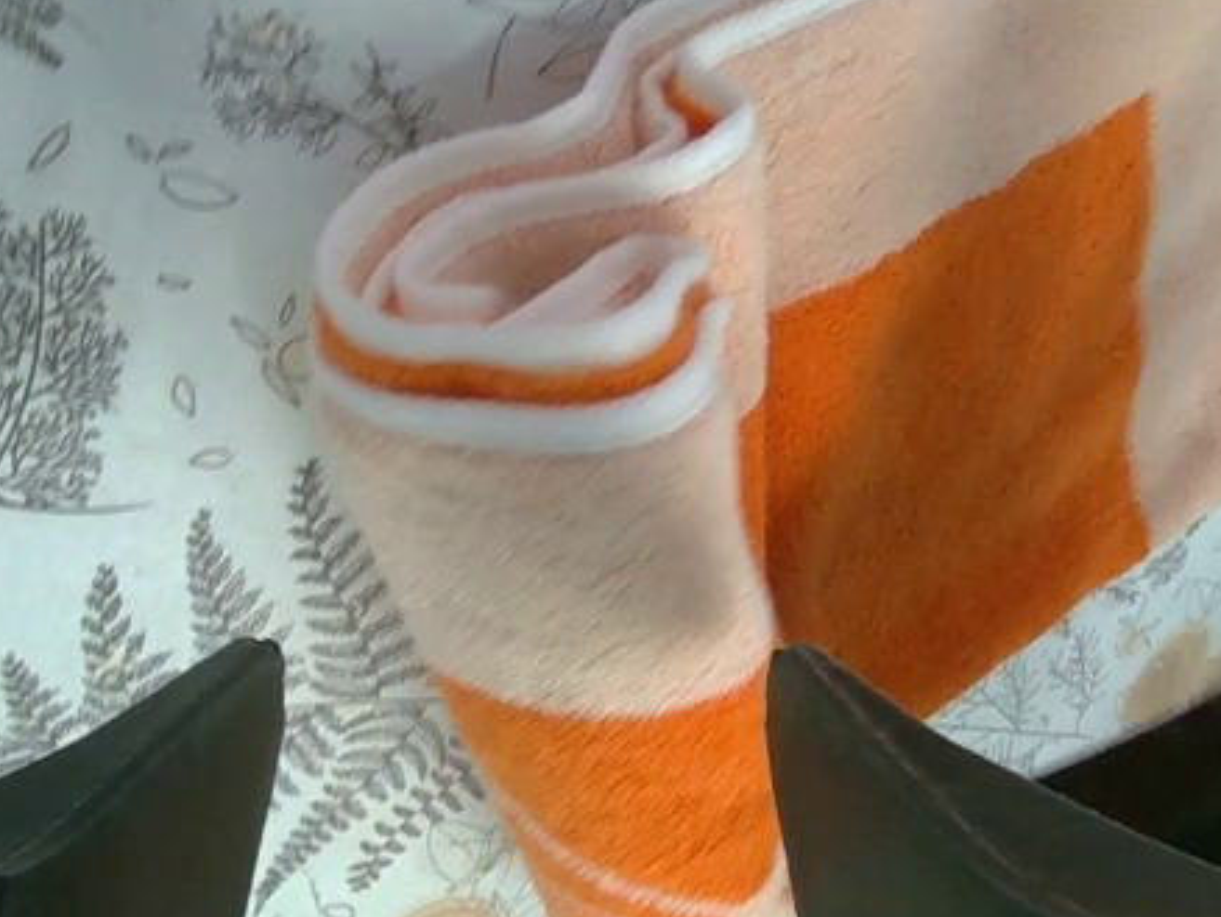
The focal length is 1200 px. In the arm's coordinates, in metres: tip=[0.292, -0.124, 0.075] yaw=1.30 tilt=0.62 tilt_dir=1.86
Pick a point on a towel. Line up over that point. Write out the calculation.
Towel: at (918, 360)
Where the gripper would land: (306, 434)
Offset right in the image: about 0.120 m
Offset up in the image: about -0.005 m (as if seen from straight overhead; perspective puts the point's pixel above the landing spot)
Image right, in the arm's axes = (cos(yaw), sin(yaw)) = (cos(1.30), sin(1.30)) = (0.267, 0.964)
Image up, in the arm's axes = (-sin(yaw), cos(yaw)) = (-0.964, 0.267)
Move = offset right * image right + offset up * image up = 0.120 * (0.267, 0.964) + (-0.005) * (-0.964, 0.267) = (0.037, 0.114) m
Goal = tip + move = (0.292, -0.124) + (0.037, 0.114) = (0.329, -0.010) m
Length of the move = sqrt(0.037^2 + 0.114^2) = 0.120 m
Lined up before the move (within 0.02 m)? 0.120 >= 0.02, so no
